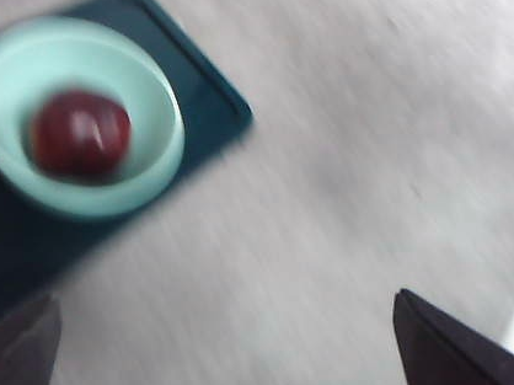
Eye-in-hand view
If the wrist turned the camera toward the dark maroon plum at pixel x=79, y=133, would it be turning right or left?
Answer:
Left.
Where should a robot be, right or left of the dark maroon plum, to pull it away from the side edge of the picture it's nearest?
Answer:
Right.
